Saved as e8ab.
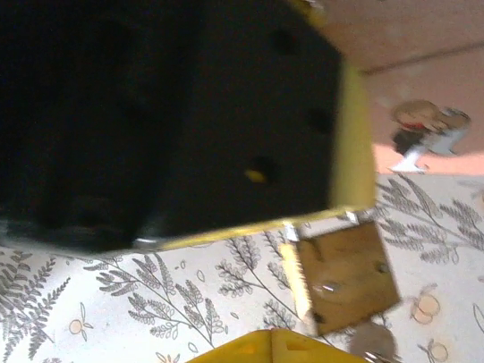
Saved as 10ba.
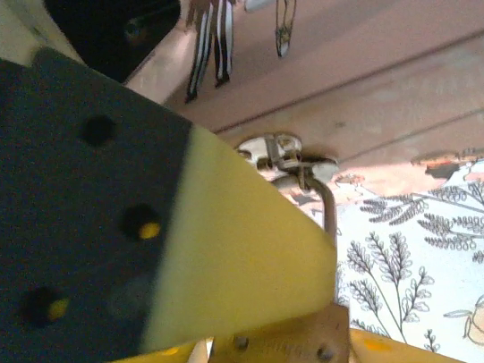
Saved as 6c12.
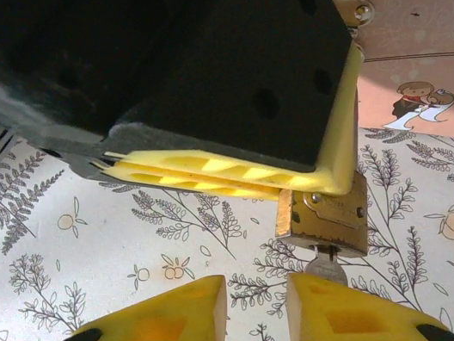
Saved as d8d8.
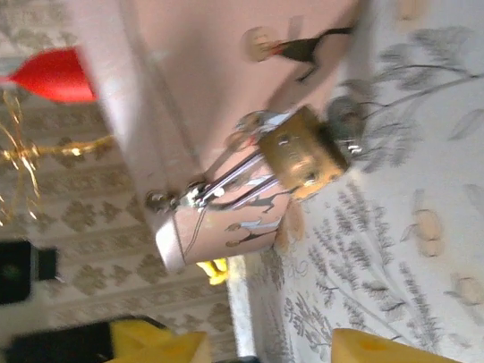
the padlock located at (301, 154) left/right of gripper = Right.
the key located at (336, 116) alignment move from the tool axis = Right by 1 inch, up by 2 inches.
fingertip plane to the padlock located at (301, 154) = 2 inches.
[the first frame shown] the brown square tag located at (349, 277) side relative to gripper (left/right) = Right.
